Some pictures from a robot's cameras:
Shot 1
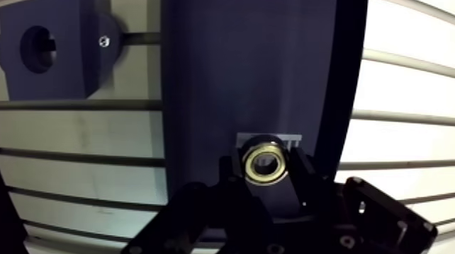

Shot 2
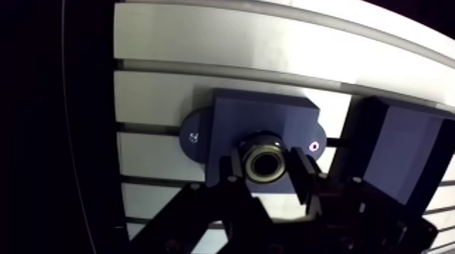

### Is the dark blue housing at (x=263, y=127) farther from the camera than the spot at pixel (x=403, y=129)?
No.

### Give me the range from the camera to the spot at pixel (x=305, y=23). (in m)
0.183

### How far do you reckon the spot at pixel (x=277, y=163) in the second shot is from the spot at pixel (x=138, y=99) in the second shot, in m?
0.111

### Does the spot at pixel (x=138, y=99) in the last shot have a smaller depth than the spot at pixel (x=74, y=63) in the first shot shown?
No.

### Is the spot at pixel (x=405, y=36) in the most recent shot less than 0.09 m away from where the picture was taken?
No.

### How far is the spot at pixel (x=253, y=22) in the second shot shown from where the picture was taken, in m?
0.180

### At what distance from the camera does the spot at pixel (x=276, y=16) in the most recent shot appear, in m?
0.186

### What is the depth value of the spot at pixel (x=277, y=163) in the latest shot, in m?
0.180

